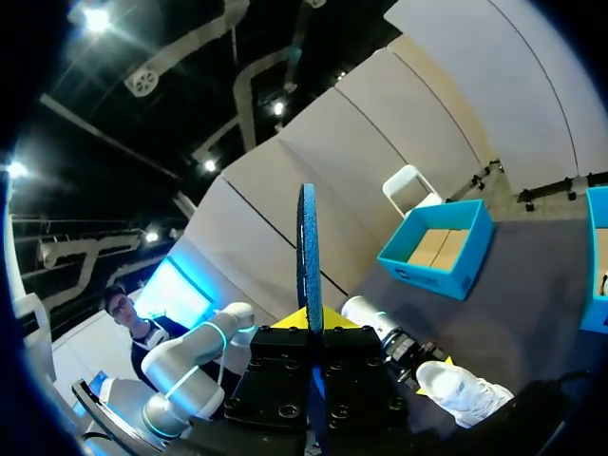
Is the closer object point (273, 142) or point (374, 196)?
point (273, 142)

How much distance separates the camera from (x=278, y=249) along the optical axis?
1.67 m

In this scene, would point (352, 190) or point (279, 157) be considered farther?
point (352, 190)

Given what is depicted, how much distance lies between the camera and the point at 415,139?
1752 millimetres

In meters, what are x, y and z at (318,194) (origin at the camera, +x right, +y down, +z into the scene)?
(0.014, -0.376, 1.888)

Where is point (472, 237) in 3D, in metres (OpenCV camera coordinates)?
(0.454, 0.010, 0.456)

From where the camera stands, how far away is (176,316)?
1494 millimetres

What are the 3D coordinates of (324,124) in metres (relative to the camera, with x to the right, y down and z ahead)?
(0.072, -1.085, 1.790)

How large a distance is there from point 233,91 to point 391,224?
4479mm

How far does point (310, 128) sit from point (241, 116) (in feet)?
12.80

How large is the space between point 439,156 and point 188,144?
5.29 meters

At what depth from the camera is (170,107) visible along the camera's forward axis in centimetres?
264.9

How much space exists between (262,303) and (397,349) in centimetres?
179.0

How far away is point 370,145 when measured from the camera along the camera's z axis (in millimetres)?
1845

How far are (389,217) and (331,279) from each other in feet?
3.07

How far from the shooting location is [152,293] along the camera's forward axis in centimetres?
142.5

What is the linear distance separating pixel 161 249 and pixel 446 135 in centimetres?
728.1

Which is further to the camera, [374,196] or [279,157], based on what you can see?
[374,196]

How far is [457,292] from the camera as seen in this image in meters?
0.46

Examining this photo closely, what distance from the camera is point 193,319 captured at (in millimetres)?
1559

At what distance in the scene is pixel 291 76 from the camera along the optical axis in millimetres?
4070
